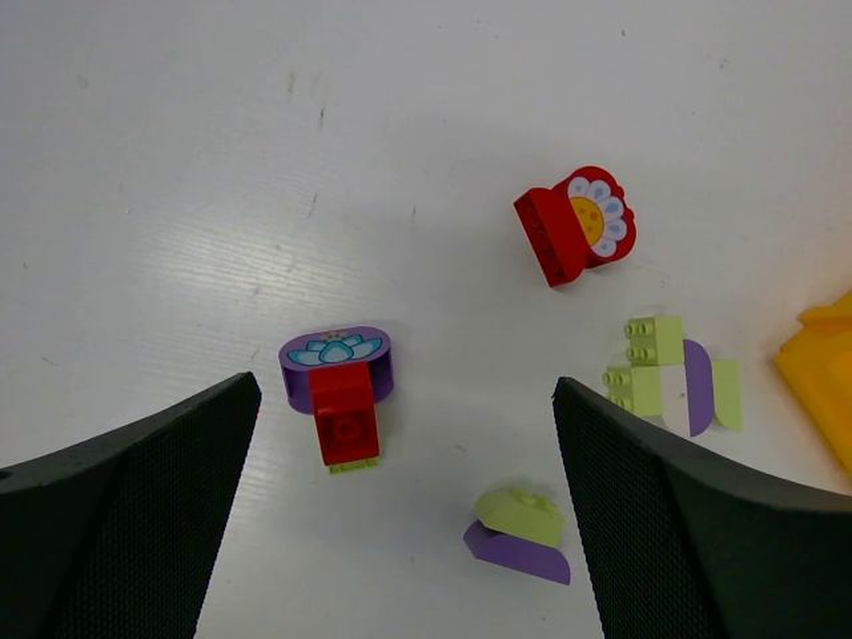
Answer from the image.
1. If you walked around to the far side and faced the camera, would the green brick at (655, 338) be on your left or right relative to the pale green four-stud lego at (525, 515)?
Left
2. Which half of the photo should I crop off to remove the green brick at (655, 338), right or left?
Right
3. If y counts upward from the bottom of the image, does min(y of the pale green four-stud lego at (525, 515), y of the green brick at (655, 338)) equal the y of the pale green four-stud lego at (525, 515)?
Yes
